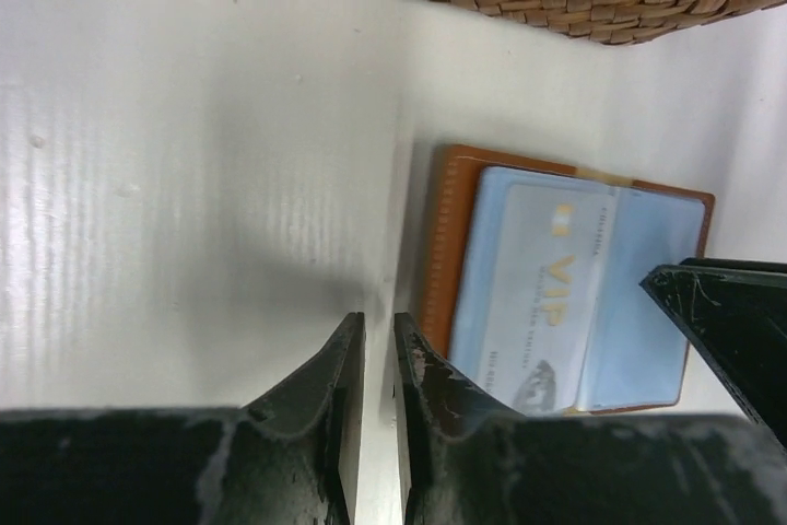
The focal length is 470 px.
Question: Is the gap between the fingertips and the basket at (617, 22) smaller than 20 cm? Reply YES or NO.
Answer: YES

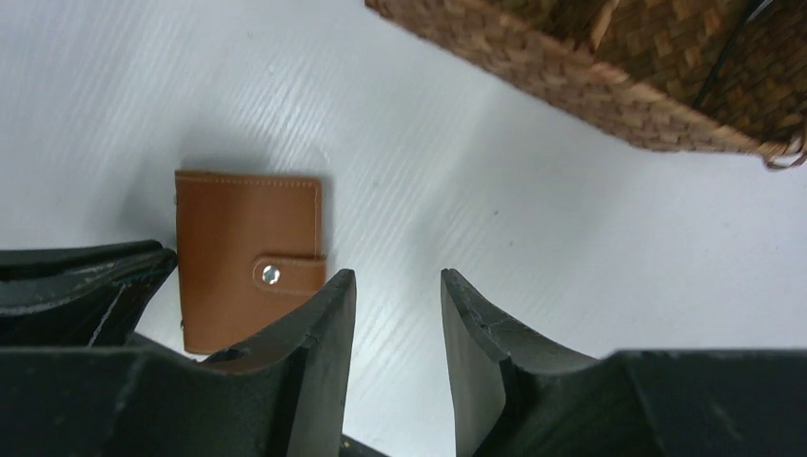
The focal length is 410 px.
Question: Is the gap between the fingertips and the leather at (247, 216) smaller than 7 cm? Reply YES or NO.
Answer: NO

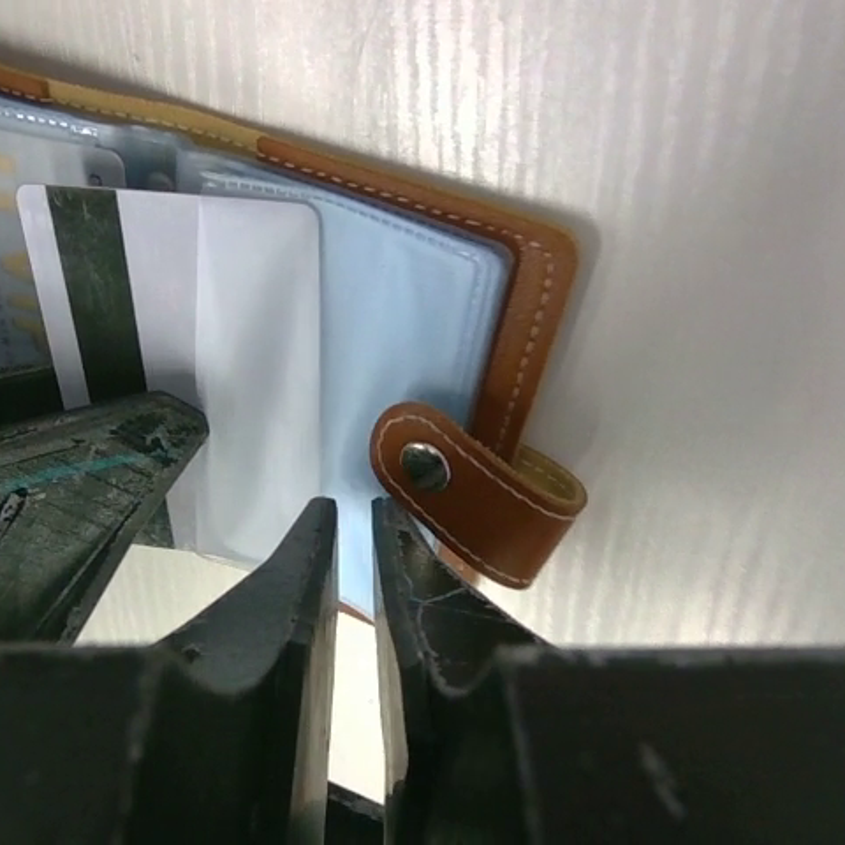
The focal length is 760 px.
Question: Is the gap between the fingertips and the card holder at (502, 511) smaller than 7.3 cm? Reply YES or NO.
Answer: YES

